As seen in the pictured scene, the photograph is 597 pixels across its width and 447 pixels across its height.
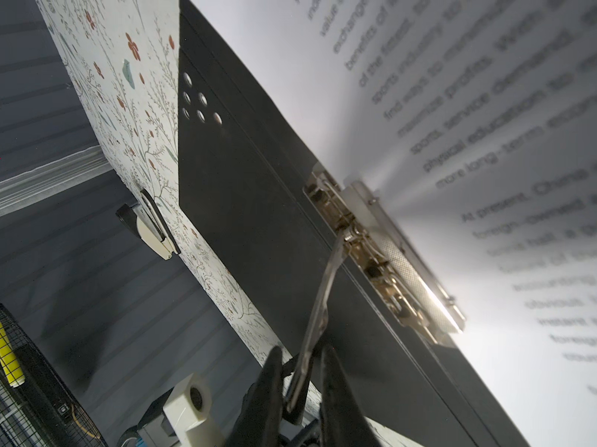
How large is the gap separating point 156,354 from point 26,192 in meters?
0.455

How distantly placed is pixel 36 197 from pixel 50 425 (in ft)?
1.475

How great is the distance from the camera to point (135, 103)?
0.257 meters

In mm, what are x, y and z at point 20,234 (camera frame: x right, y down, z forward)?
(-613, 22, 562)

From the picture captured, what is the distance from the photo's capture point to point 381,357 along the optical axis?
171 millimetres

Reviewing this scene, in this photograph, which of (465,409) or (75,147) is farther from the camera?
(75,147)

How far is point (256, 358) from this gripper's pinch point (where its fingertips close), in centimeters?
58.9

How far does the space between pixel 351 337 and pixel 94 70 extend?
0.390 meters

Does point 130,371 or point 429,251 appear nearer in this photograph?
point 429,251

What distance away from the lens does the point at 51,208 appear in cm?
59.8

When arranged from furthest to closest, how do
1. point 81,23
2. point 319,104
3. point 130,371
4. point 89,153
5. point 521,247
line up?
point 89,153 → point 130,371 → point 81,23 → point 319,104 → point 521,247

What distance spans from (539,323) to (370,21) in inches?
4.17

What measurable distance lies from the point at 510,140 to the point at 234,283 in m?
0.358

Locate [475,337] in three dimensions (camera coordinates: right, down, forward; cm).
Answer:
(7.5, 4.5, 10.5)

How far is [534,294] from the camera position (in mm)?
80

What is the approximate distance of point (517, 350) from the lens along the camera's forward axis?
0.094 metres

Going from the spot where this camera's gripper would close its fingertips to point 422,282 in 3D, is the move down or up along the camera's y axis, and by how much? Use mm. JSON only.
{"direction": "up", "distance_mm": 25}

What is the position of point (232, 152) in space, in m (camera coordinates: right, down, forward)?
(-0.043, -0.044, 0.165)

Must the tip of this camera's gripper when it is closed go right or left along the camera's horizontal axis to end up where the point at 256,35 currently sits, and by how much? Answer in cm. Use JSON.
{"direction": "left", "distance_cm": 1.8}

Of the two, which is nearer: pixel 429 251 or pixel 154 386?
pixel 429 251

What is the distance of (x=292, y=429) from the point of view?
33.3 cm

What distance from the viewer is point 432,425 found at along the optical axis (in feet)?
0.556

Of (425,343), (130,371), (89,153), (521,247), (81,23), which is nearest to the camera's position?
(521,247)

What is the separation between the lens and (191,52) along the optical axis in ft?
0.453

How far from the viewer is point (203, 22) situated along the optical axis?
0.120 metres

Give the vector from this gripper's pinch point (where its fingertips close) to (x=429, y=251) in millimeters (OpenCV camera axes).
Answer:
(52, -38, 4)

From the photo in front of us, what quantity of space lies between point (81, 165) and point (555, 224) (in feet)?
2.767
